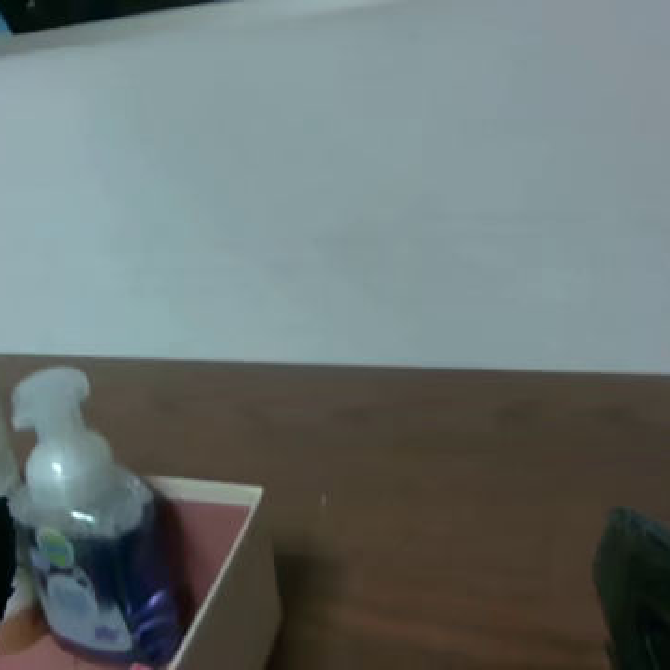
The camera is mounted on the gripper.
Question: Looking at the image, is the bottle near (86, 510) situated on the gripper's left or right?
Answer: left

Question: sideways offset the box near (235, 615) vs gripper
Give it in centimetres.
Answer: 3.0 centimetres to the left

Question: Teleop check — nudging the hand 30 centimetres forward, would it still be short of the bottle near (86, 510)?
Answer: no

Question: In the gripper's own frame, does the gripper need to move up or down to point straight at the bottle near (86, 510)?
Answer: down

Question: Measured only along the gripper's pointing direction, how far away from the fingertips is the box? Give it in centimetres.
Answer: about 12.7 centimetres

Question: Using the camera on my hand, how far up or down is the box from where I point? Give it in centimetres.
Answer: 16.3 centimetres down

